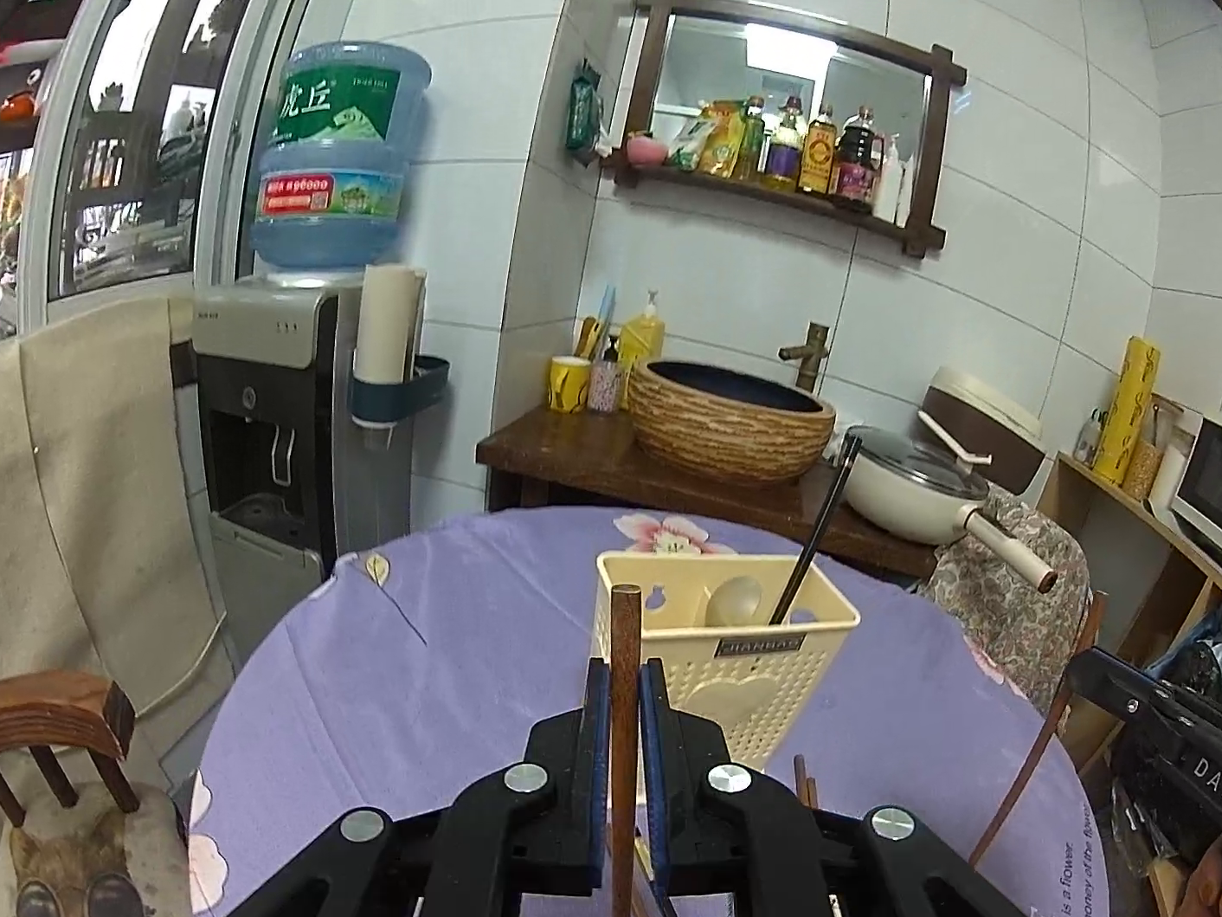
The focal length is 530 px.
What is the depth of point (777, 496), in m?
0.86
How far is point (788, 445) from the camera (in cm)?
81.0
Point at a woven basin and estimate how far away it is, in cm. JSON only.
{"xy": [725, 424], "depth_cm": 79.0}
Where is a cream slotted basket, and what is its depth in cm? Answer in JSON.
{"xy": [749, 679], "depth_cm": 27.6}
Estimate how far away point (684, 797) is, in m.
0.08
